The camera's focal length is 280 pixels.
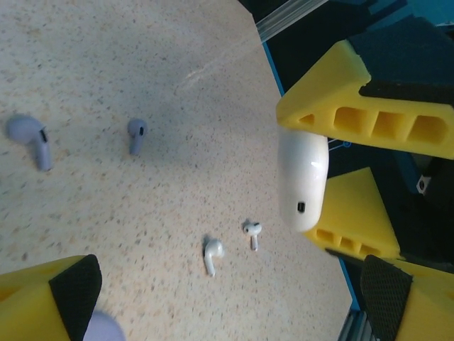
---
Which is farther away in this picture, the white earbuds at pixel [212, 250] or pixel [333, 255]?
the white earbuds at pixel [212, 250]
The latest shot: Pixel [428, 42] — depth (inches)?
3.8 inches
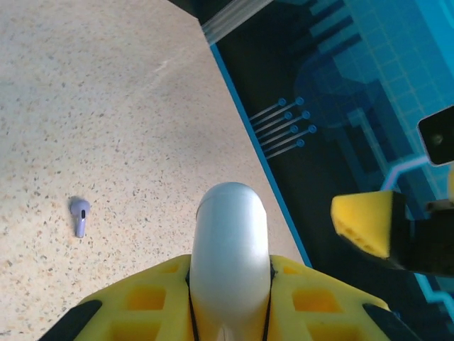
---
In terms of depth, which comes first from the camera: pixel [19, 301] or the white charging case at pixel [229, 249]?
the white charging case at pixel [229, 249]
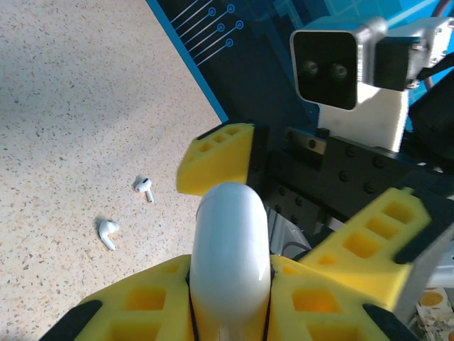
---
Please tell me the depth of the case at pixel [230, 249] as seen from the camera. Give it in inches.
2.6 inches
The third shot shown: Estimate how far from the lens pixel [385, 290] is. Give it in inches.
3.5 inches
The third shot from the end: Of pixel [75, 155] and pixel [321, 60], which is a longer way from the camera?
pixel [75, 155]
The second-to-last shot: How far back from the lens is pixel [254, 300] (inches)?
2.5 inches
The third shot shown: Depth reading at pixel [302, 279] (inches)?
2.8 inches
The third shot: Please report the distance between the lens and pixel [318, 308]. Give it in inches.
2.7 inches
